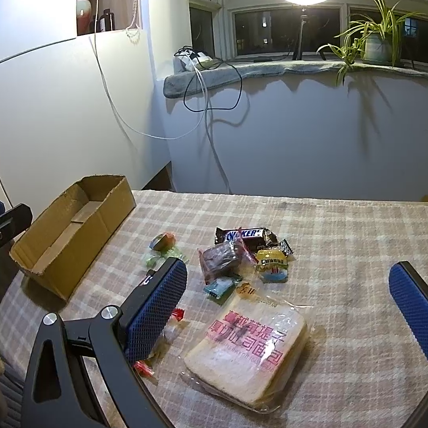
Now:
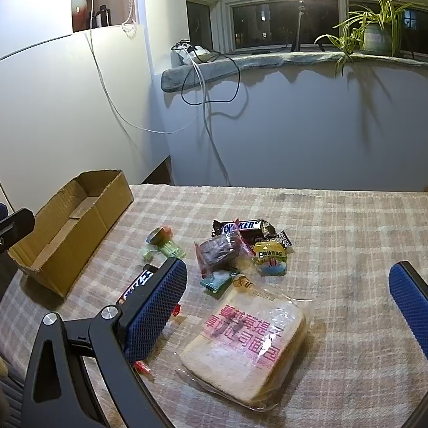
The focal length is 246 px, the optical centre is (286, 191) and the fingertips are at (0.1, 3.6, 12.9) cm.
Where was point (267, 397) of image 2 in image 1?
[270, 400]
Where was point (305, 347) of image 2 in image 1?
[306, 352]
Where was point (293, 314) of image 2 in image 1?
[295, 320]
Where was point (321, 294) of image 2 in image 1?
[321, 301]
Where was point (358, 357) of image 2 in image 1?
[357, 361]
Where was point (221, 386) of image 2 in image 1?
[225, 389]
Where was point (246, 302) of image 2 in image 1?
[250, 308]
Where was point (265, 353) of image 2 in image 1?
[268, 357]
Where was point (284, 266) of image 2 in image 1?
[285, 274]
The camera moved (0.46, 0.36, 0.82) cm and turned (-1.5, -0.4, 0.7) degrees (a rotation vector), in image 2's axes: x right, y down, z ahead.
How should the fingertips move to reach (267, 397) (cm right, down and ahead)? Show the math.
In image 1: (270, 400)
Lens distortion: too large to triangulate
Depth by eye ~ 13.9 cm
Right of the camera ~ -1.4 cm
Down from the camera ~ 15.9 cm
Offset = (right, down, depth) - fingertips = (-1.4, 15.9, 13.9) - (0.1, 3.6, 12.9) = (-1.5, 12.3, 1.0) cm
Between the fingers? no
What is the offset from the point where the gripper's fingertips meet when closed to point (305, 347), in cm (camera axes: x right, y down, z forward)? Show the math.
In image 1: (306, 352)
Lens distortion: too large to triangulate
Depth by eye ~ 19.6 cm
Right of the camera ~ 1.8 cm
Down from the camera ~ 14.5 cm
Offset = (right, down, depth) - fingertips = (1.8, 14.5, 19.6) - (0.1, 3.6, 12.9) = (1.7, 10.9, 6.7) cm
Between the fingers? no
